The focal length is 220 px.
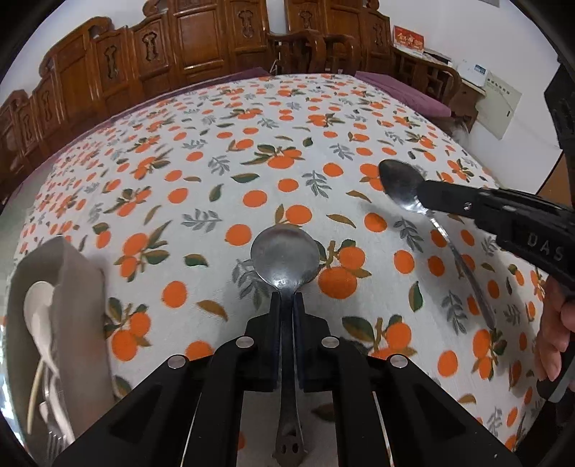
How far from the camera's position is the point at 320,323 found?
0.095 metres

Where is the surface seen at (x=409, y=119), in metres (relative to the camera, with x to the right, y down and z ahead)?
(0.234, -0.240, 0.326)

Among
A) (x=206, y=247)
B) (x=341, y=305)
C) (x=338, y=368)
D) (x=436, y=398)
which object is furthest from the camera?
(x=206, y=247)

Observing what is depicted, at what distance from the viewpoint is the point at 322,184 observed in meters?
0.205

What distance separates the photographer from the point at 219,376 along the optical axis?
60 mm

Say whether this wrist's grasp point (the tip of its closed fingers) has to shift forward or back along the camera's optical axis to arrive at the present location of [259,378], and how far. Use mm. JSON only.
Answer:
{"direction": "back", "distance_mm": 65}

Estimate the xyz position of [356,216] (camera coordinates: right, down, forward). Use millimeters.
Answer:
(60, -24, 184)

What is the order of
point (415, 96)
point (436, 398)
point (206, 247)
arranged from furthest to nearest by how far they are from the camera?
1. point (415, 96)
2. point (206, 247)
3. point (436, 398)

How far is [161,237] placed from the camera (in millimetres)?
170

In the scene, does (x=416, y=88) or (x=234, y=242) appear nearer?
(x=234, y=242)

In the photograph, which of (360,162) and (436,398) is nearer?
(436,398)

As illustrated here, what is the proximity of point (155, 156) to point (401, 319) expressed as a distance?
12.79 inches

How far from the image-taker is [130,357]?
0.371 ft

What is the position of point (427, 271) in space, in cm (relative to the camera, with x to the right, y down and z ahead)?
(11.5, 2.2, 15.4)

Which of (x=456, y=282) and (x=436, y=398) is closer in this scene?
(x=436, y=398)

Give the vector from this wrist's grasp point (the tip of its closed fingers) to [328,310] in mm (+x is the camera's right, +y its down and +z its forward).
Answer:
(27, 9, 9)

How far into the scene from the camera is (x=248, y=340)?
3.13 inches

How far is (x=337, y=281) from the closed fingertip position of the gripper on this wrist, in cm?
4.2

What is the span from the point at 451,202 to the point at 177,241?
0.661 ft

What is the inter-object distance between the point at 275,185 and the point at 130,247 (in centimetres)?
14.8

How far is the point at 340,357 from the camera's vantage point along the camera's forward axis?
0.230 ft

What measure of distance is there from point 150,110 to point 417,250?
550 mm

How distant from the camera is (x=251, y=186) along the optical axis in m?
0.202

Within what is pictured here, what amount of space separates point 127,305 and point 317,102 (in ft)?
1.306

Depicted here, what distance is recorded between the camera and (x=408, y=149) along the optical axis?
25.5 centimetres

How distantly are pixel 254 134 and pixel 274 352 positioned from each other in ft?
0.856

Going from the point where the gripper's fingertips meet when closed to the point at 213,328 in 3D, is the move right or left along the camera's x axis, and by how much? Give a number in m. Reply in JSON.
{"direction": "left", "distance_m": 0.048}
